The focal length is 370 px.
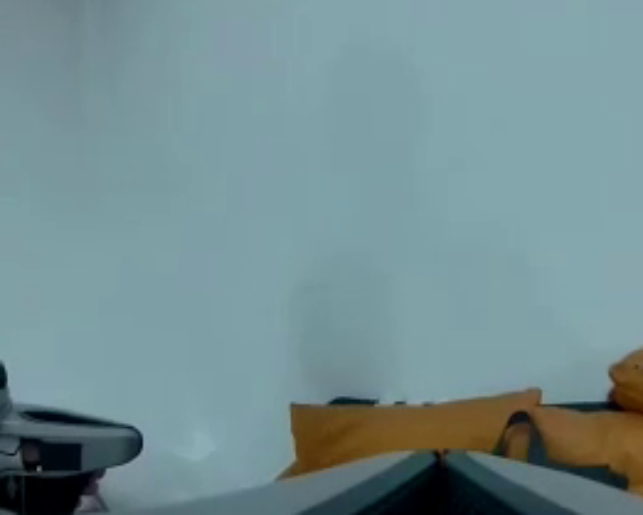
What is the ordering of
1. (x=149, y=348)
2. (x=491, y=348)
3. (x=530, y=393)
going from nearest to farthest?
(x=530, y=393), (x=491, y=348), (x=149, y=348)

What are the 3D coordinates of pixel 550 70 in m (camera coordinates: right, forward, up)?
(0.363, 0.515, 0.331)

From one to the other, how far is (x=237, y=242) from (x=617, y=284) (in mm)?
889

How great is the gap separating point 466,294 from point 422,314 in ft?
0.355

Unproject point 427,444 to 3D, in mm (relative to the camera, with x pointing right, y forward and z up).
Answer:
(172, 596, -334)

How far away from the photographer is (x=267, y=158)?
0.912m

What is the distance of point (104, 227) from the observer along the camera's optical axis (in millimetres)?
1481

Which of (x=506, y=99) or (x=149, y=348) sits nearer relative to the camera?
(x=506, y=99)

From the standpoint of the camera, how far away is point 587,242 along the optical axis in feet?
1.715

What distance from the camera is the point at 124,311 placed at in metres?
1.486

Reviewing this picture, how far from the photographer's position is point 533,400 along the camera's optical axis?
0.512 meters

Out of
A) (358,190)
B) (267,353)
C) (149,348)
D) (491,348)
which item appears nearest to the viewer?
(491,348)

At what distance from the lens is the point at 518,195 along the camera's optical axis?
587 mm

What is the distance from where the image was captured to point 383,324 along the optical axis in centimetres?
80.4

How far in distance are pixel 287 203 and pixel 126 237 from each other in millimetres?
795

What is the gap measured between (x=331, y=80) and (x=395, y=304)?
0.498 m

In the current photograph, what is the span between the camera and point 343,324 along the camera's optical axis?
868 mm

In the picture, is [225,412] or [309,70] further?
[225,412]

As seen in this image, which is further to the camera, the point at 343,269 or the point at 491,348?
the point at 343,269

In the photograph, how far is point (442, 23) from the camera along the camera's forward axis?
617 millimetres

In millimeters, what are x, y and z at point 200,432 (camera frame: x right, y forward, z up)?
(-468, 1335, -622)

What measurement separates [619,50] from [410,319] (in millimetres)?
647

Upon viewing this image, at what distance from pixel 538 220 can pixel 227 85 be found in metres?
0.818
